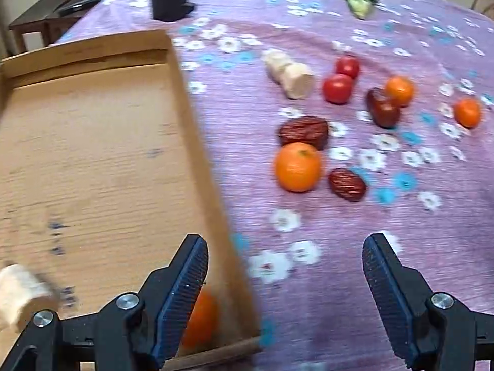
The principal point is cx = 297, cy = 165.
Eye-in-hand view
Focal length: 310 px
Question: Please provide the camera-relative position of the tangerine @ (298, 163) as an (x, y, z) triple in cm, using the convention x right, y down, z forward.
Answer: (0.9, 0.3, 21.2)

